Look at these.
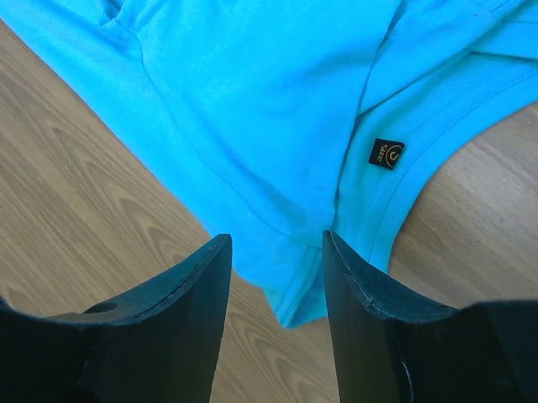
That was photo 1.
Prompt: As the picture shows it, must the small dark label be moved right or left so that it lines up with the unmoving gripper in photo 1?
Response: left

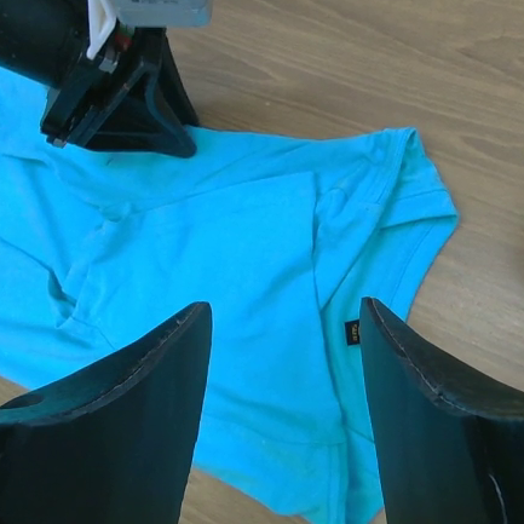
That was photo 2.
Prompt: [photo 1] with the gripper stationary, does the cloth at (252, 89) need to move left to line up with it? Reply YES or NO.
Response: NO

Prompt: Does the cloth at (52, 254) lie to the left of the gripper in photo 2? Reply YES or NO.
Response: YES

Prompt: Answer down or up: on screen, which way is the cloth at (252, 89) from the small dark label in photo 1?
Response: up

